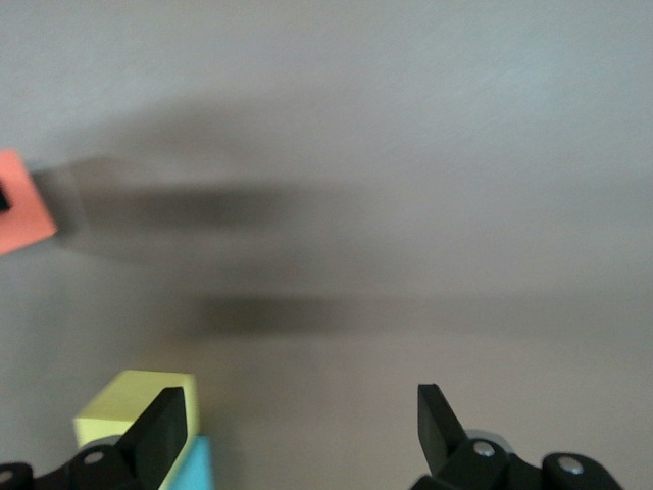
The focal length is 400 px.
### Tell me the horizontal and vertical moves to align the end effector with the yellow block near (112, 412).
(1) 14.4 centimeters right; 7.4 centimeters up
(2) 14.4 centimeters left; 7.4 centimeters up
(3) 14.4 centimeters right; 7.4 centimeters down
(4) 14.4 centimeters left; 7.4 centimeters down
4

### how far forward must the claw go to be level with the blue block near (194, 475)
(1) 15.3 centimeters
(2) 67.0 centimeters
(3) 32.0 centimeters
1

### How far forward must the end effector still travel before its fingertips draw level with the yellow block near (112, 412)?
(1) 47.8 centimeters
(2) 11.3 centimeters
(3) 23.2 centimeters
2

### Compared with the jaws, is the blue block near (194, 475) on the left or the right?
(1) right
(2) left
2

### Should you shift left or right to be lined up with the orange block near (26, 224)?
(1) right
(2) left
2

### how much further forward from the jaw tips to the orange block near (26, 224)
(1) 7.5 centimeters
(2) 12.3 centimeters
2

### quick one: wrist camera frame, up or down for the fingers to point at the blue block near (194, 475)
(1) up
(2) down
2

